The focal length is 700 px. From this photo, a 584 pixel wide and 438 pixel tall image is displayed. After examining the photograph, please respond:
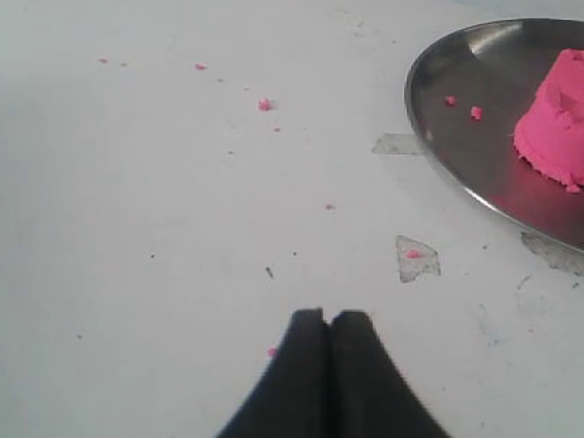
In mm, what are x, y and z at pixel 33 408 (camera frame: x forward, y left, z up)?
(279, 99, -72)

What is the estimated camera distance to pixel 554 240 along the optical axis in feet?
1.144

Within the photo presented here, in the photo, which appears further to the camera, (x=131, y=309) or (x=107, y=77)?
(x=107, y=77)

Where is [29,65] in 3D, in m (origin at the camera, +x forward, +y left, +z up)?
(0.456, 0.170, 0.099)

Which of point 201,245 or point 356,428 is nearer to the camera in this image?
point 356,428

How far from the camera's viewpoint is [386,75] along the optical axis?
1.558ft

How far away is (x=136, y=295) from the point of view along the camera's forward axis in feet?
1.054

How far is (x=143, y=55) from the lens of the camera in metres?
0.474

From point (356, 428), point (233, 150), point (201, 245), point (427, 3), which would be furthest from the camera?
point (427, 3)

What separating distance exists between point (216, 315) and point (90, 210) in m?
0.095

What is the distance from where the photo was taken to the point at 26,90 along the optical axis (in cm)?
43.5

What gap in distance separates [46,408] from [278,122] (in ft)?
0.704

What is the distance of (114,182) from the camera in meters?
0.376

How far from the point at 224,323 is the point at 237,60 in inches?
9.00

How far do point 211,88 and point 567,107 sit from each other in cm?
22.0

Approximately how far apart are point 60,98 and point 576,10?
16.64 inches

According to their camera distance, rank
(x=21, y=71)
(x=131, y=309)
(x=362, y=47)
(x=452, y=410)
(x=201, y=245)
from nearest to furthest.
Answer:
1. (x=452, y=410)
2. (x=131, y=309)
3. (x=201, y=245)
4. (x=21, y=71)
5. (x=362, y=47)

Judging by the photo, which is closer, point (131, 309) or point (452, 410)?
point (452, 410)

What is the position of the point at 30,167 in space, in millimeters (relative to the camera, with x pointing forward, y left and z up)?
(381, 140, 28)

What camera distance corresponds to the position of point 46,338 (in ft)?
0.993

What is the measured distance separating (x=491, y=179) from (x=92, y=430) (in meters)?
0.246

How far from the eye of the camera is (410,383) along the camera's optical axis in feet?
0.967

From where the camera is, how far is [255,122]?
424 millimetres
